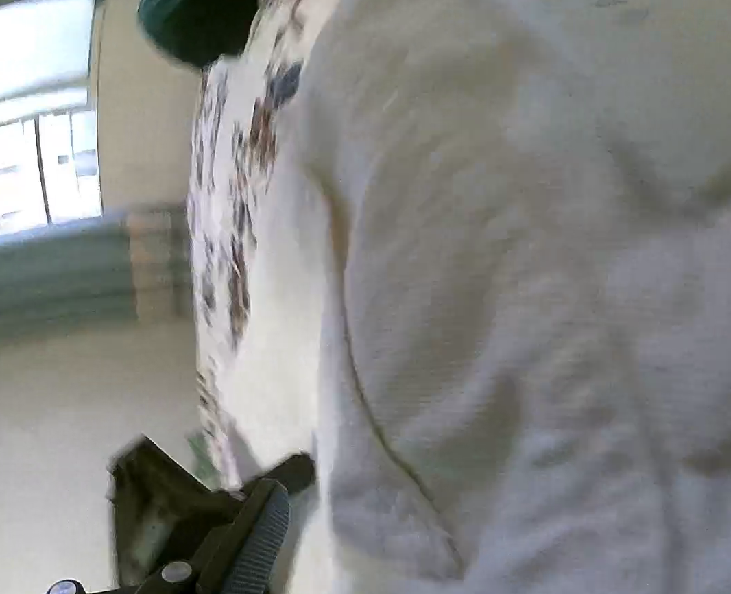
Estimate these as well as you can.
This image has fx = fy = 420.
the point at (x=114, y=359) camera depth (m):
2.22
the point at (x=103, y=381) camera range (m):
2.12
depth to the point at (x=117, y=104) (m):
1.51
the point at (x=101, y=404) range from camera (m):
2.03
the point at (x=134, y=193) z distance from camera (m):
1.86
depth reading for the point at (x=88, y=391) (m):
2.04
